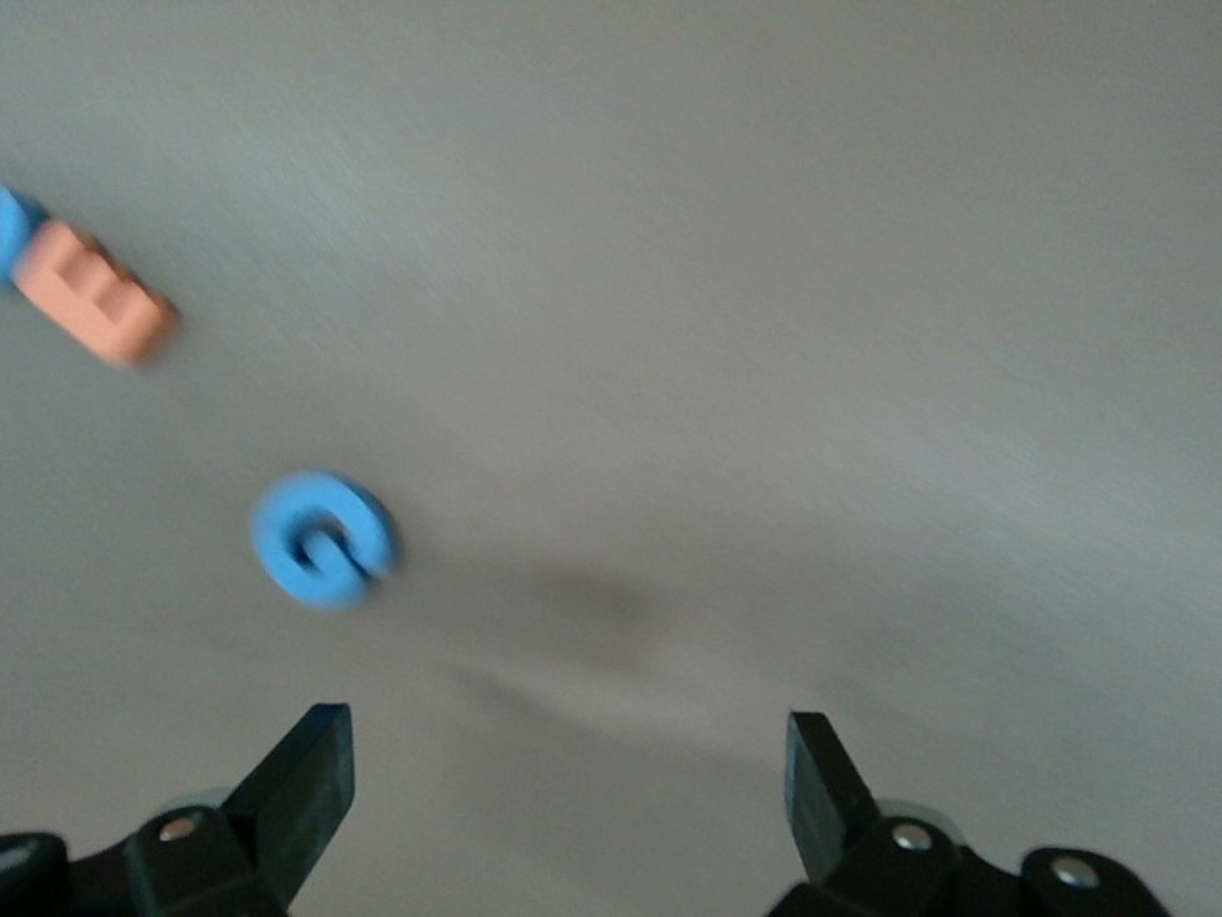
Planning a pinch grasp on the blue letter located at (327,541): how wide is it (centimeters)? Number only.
3.4
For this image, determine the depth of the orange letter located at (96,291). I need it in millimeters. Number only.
182
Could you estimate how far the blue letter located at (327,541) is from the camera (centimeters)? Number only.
19.2
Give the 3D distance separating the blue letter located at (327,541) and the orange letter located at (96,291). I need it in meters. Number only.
0.083
